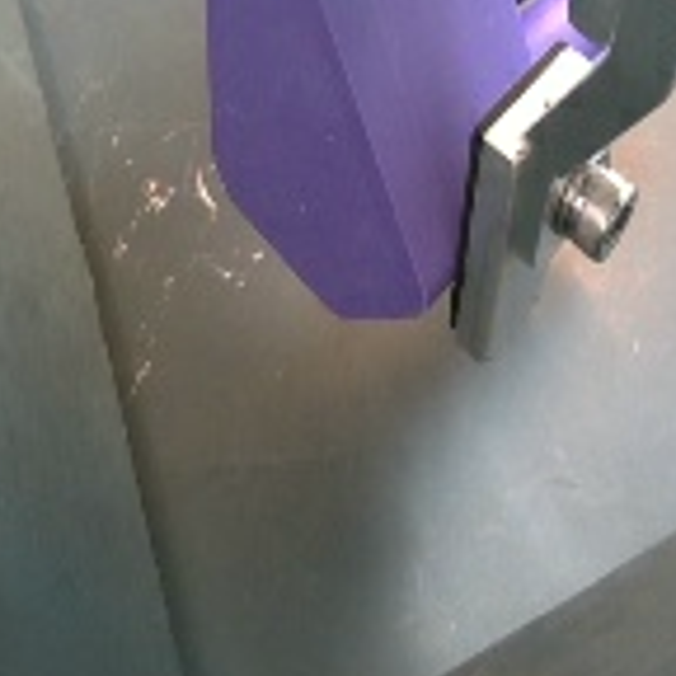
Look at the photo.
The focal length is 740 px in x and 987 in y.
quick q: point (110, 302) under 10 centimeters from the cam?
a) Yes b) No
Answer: b) No
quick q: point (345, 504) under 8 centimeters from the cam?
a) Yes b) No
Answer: b) No
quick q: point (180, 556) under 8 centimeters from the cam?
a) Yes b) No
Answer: b) No
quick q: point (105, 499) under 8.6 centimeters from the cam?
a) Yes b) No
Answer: b) No
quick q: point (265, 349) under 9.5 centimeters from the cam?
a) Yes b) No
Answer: b) No
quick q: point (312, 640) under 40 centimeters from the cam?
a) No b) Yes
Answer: b) Yes
